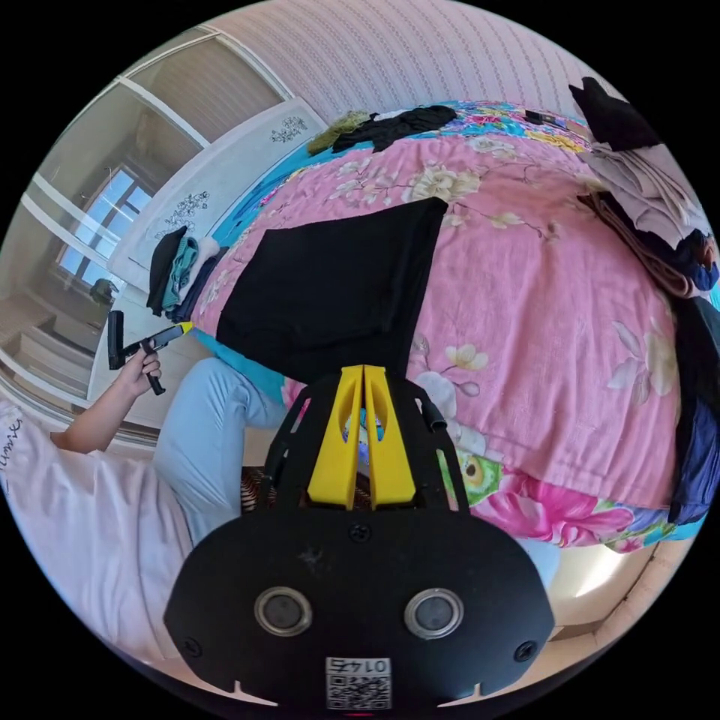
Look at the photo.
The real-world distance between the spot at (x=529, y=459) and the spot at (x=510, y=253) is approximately 0.23 m.
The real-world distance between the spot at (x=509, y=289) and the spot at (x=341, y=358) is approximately 0.21 m.
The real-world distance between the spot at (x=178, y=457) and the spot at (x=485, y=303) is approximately 0.53 m.
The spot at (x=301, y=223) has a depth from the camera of 0.44 m.
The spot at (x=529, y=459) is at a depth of 0.14 m.
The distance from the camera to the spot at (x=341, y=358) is 0.25 m.
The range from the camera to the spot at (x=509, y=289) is 0.18 m.
